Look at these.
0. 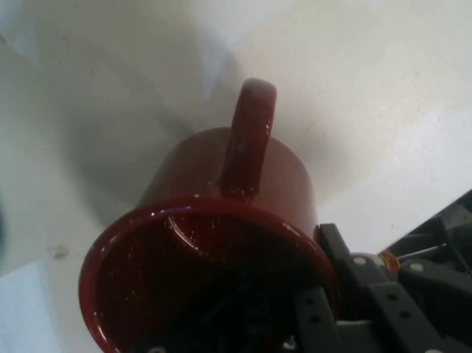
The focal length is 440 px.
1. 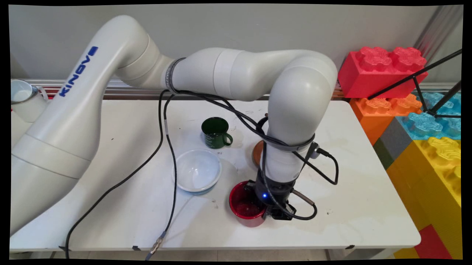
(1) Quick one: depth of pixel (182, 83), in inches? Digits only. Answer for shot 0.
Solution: 9.3
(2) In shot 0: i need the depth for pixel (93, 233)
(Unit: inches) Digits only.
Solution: 10.4
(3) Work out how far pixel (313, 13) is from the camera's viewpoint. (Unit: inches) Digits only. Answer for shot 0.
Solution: 8.8
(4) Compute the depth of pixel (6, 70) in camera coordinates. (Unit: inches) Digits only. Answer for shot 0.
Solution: 9.3
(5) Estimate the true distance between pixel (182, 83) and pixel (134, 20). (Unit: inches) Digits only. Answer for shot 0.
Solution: 1.5
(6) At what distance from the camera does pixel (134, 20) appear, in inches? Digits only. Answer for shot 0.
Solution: 8.9
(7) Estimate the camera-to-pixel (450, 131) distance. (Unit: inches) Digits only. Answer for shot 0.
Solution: 9.5
